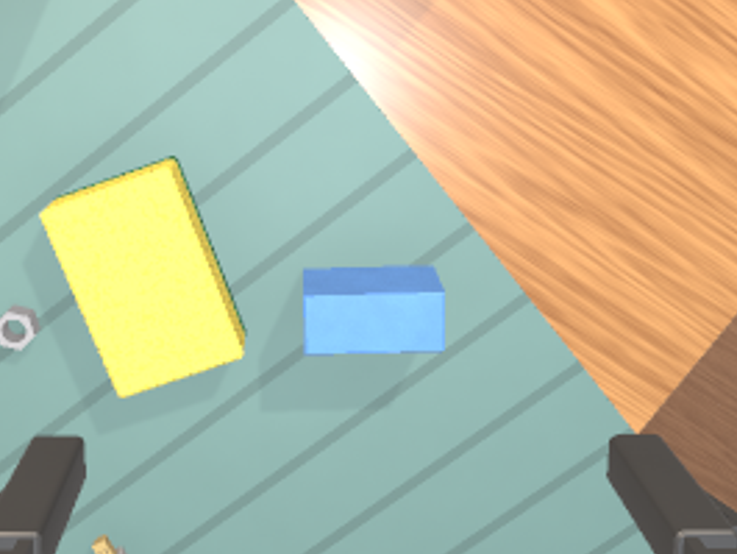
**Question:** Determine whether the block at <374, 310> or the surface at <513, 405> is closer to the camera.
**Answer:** the block at <374, 310>

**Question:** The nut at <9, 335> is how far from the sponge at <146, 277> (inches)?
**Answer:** 3.6 in

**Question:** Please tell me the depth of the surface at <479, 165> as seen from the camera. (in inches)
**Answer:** 17.6 in

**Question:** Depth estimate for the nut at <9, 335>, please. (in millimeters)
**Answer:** 454 mm

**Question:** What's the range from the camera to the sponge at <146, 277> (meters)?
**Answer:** 0.422 m

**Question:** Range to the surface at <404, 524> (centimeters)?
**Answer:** 51.4 cm

